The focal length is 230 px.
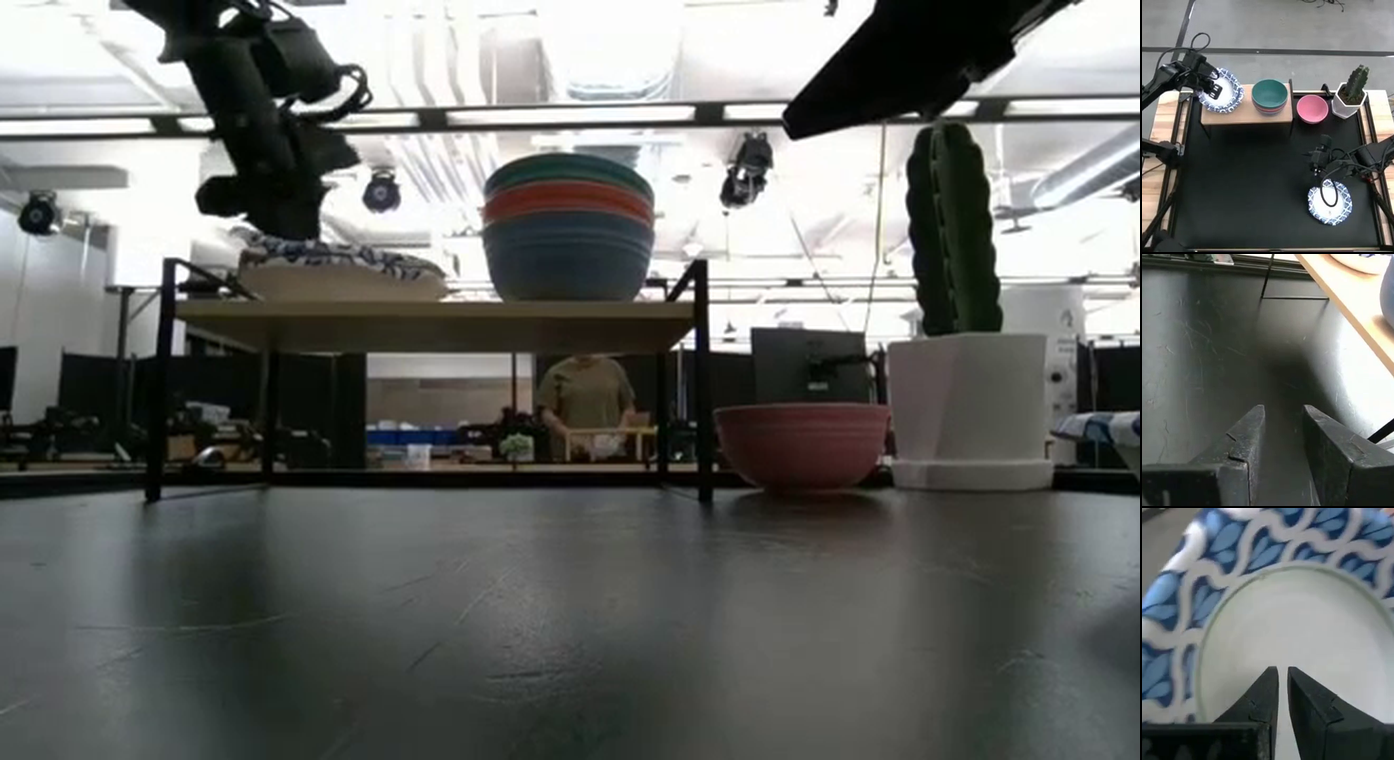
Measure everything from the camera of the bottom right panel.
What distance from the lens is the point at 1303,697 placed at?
0.076m

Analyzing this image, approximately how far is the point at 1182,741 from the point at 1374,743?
0.102 feet

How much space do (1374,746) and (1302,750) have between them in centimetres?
4.6

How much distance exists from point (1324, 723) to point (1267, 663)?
3.58 inches

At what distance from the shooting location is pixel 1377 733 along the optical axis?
0.038 m

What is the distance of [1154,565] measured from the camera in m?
1.260

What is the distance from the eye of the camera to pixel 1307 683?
85mm

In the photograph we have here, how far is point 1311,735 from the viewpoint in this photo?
6.9 centimetres

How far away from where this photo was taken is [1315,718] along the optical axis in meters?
0.064

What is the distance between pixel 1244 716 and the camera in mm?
61

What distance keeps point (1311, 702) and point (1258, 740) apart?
0.121 ft

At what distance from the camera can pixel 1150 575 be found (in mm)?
1246

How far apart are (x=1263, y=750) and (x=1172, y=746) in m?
0.014

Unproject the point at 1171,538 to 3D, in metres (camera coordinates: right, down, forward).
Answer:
(-0.555, -0.550, 1.298)

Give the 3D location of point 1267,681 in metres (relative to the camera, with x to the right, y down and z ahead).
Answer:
(0.000, 0.018, 0.086)

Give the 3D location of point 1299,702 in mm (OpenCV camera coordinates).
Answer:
(11, 24, 79)

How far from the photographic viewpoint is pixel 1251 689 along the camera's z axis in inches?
3.12
